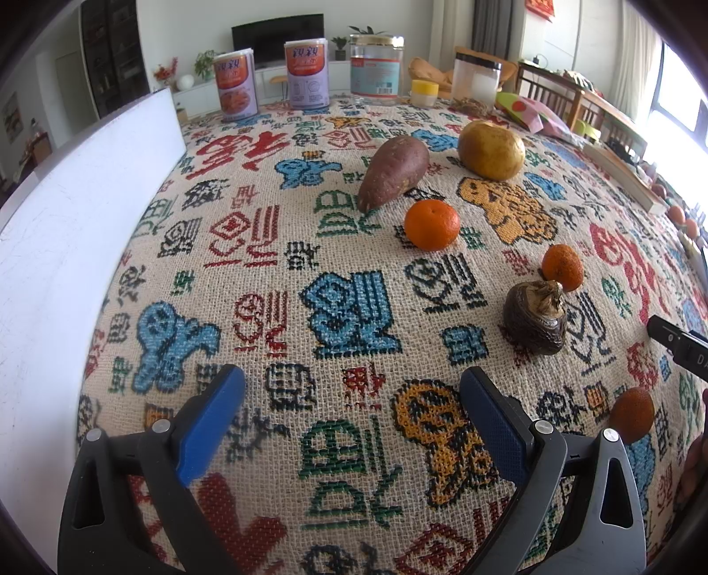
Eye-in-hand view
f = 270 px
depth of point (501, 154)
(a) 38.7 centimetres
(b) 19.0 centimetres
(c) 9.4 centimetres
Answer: b
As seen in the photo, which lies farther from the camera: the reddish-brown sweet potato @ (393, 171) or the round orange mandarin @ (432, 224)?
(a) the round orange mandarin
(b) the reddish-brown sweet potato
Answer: b
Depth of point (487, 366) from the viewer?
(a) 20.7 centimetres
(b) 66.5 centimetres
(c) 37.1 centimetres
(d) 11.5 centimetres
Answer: d
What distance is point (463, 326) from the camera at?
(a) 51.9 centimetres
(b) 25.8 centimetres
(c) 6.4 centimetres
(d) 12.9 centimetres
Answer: d
